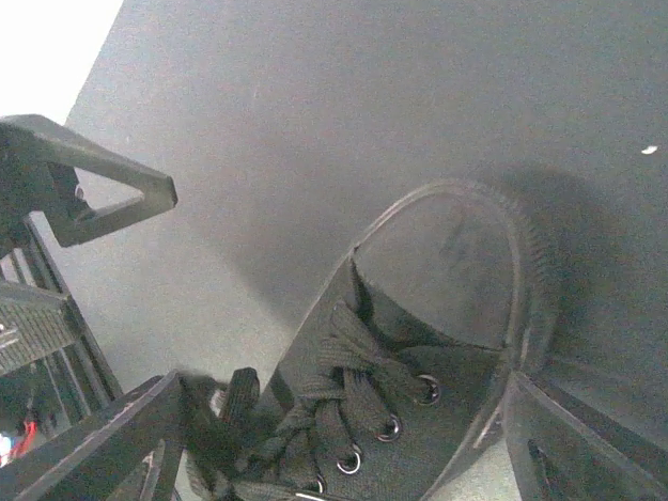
Query: The surface at (x=366, y=168) is how far from the camera, in mm? Format: JSON
Result: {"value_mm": 216}
Query: distance from camera to the surface at (x=239, y=125), in mm? Format: JSON
Result: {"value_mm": 285}
Query: Judge whether the surface at (x=539, y=464) lies more than 60 mm away from the camera. Format: JSON
Result: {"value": true}
Query: Tell me how far it is between the surface at (x=18, y=370) and the surface at (x=366, y=168). (Unit: mm) Format: JSON
Result: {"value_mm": 330}
Query: I need to know if the surface at (x=578, y=68) is closer than 300 mm to the camera. Format: JSON
Result: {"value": true}
